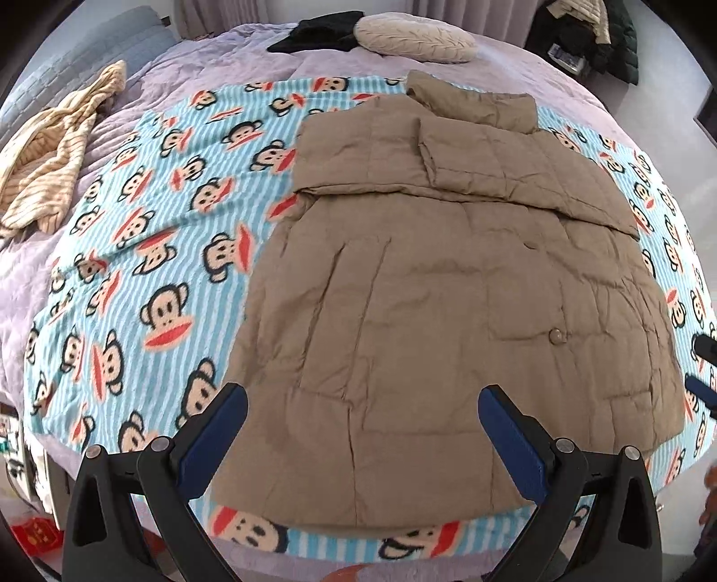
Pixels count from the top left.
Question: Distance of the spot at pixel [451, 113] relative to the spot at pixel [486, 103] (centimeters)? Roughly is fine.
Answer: Just about 8 cm.

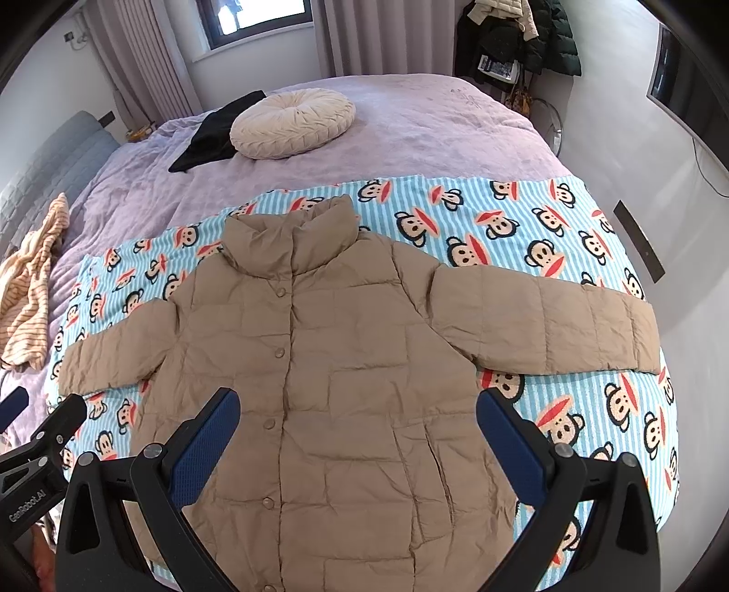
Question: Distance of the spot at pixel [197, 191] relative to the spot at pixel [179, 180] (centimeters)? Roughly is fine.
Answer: Just about 17 cm.

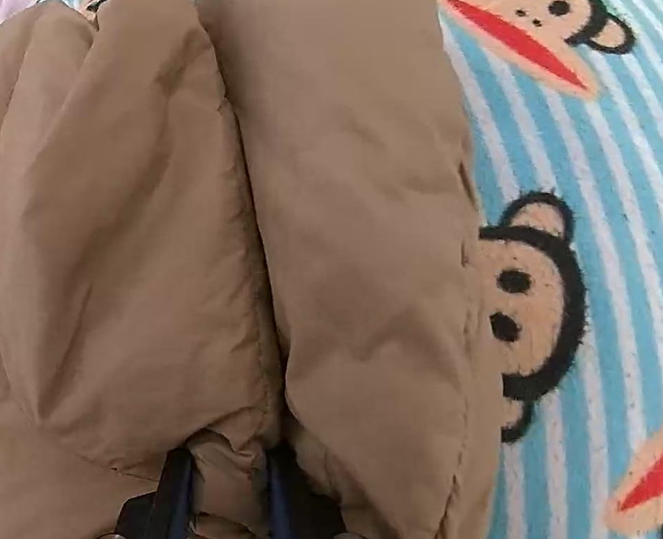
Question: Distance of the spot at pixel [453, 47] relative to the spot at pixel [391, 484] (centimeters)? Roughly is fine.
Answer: Just about 17 cm.

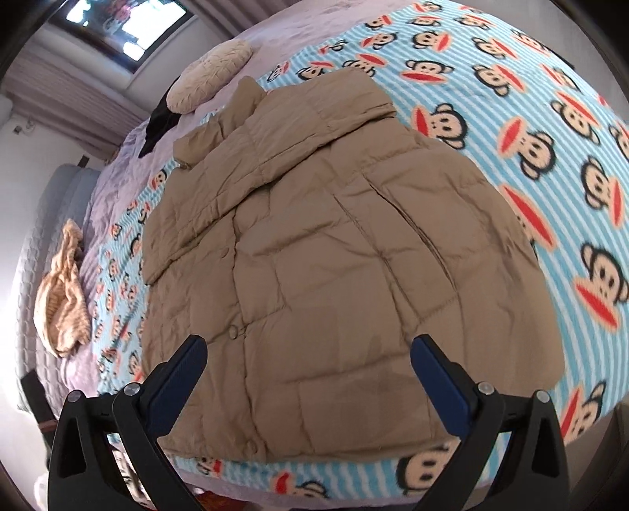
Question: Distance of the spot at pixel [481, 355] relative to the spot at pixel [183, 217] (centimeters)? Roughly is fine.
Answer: Just about 45 cm.

